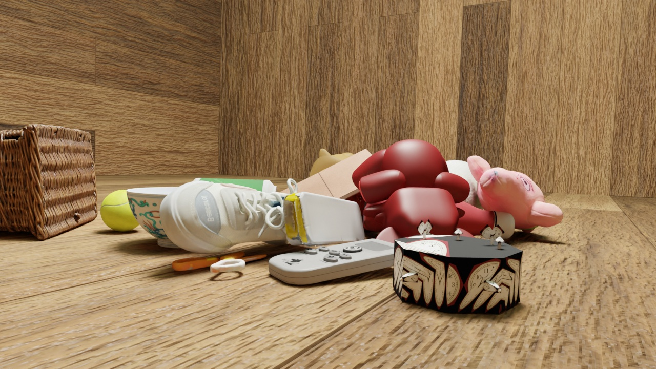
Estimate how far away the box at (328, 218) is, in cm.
61.4
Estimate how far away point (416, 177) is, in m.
0.598
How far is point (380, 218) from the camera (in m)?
0.726
